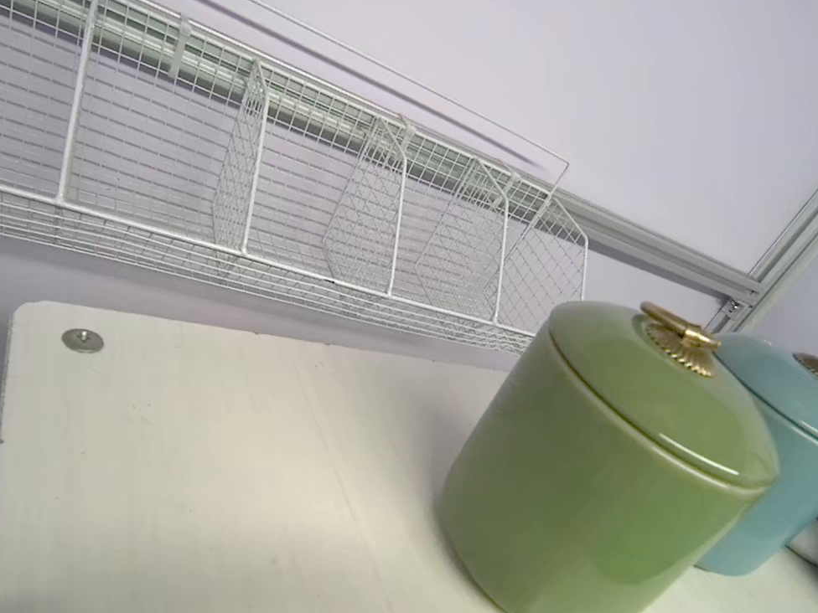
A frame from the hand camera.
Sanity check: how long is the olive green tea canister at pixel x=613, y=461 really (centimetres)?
Taking its longest dimension, the olive green tea canister at pixel x=613, y=461 measures about 10.0 centimetres.
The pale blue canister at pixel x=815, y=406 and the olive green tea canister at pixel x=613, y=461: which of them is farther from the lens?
Checking the pale blue canister at pixel x=815, y=406 against the olive green tea canister at pixel x=613, y=461, the farther from the camera turns out to be the pale blue canister.
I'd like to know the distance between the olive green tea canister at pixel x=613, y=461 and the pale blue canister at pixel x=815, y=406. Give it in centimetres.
Going straight from the olive green tea canister at pixel x=613, y=461 to the pale blue canister at pixel x=815, y=406 covers 12.2 centimetres.
